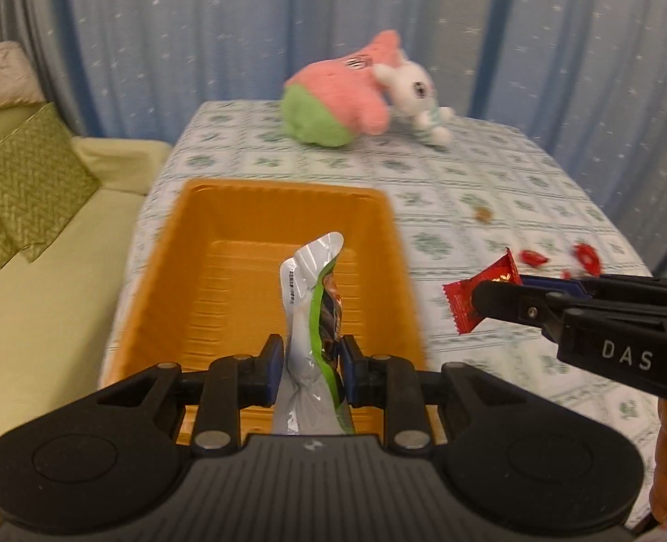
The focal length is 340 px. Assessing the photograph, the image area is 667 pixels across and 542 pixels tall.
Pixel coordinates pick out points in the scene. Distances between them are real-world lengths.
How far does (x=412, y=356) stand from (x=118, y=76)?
1.195 metres

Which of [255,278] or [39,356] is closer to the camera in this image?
[255,278]

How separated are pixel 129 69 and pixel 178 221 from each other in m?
0.939

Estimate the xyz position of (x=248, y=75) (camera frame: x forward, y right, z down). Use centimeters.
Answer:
(80.4, -22.6, -53.5)

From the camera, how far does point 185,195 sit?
0.315 m

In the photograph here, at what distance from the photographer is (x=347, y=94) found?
0.462 m

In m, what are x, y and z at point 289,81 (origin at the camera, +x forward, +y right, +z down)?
(0.504, -0.069, -0.316)

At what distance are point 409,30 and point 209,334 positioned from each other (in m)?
0.832

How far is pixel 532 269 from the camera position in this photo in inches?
15.68

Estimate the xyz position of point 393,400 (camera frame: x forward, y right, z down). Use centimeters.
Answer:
(7.9, 1.5, 3.2)

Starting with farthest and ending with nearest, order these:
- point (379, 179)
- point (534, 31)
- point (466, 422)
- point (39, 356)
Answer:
point (534, 31) > point (39, 356) > point (379, 179) > point (466, 422)

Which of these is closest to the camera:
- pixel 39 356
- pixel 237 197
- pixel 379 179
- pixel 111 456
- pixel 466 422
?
pixel 111 456

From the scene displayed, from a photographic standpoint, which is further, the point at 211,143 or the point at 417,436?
the point at 211,143

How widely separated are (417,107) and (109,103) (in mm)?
1046

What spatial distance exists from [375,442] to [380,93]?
22.66 inches

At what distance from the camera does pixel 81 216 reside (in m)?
0.840

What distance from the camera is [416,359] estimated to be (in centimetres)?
22.6

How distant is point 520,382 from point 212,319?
1.003 feet

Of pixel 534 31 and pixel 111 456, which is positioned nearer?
pixel 111 456

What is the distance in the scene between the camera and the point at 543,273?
0.395m

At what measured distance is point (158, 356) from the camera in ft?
0.769

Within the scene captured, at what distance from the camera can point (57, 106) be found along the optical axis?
81.2 centimetres

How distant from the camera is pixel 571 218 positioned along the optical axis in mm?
497
